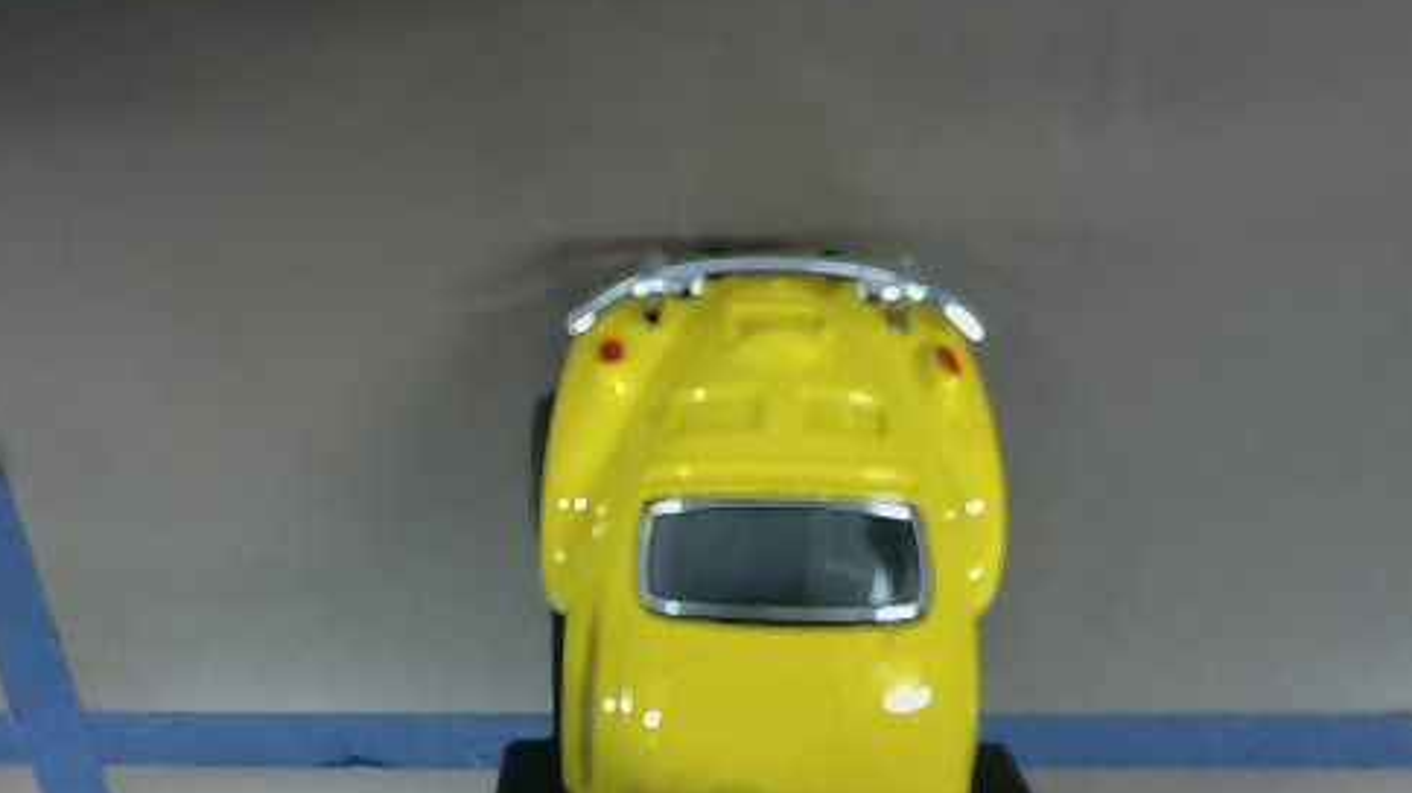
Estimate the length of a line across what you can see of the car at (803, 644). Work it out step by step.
True size: about 4.1 cm
Endpoints: (558, 644), (975, 644)
Apparent size = 975 - 558 = 417 px
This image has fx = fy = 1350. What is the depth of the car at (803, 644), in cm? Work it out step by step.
Distance = focal length * true size / apparent size = 1350 * 4.1 / 417 = 13.3 cm
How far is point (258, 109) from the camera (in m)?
0.141
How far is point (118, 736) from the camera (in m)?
0.187
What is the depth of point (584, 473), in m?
0.137
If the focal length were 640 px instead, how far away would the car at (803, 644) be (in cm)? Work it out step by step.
Distance = focal length * true size / apparent size = 640 * 4.1 / 417 = 6.3 cm
